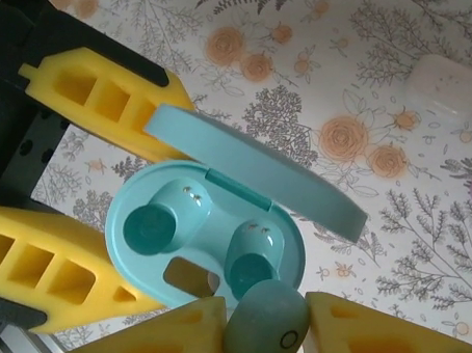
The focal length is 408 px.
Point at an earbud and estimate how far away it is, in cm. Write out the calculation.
Location: (267, 339)
Endpoints: (233, 314), (297, 350)
Apparent size = sqrt((297 - 233)^2 + (350 - 314)^2) = 73 px
Physical size: about 1.5 cm
Distance = focal length * physical size / apparent size = 408 * 1.5 / 73 = 8.4 cm
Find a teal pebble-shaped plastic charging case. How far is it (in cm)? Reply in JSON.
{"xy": [200, 232], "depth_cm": 11.5}
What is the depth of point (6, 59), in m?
0.111
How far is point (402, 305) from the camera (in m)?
0.316
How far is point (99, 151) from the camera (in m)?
0.409
